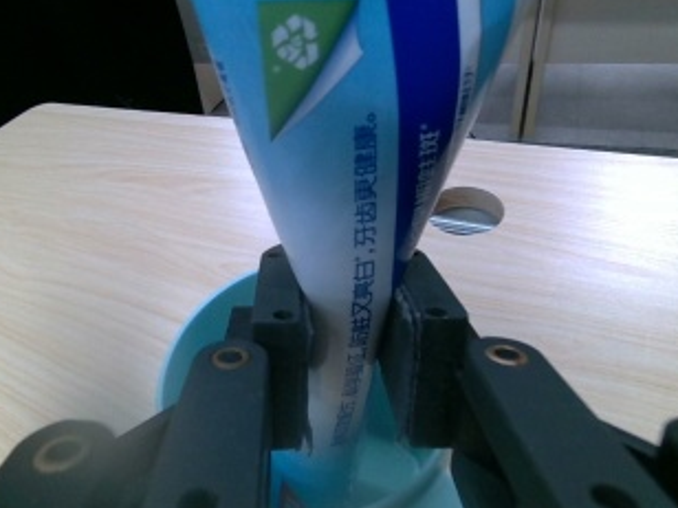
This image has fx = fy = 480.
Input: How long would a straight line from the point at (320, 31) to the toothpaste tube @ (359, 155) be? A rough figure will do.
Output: 16 mm.
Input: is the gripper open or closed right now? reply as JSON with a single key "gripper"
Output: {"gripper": "closed"}
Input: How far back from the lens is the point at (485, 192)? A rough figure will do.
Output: 338 mm.
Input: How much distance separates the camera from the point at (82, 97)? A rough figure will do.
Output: 1094 mm.
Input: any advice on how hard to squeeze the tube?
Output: Grip it just firmly enough to stop it slipping, since a soft tube can deform or burst if squeezed hard.
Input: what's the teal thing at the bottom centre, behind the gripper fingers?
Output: It's a round, open-topped teal container, like a cup.
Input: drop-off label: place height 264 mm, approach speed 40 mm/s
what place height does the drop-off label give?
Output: The label gives a place height of 264 mm.
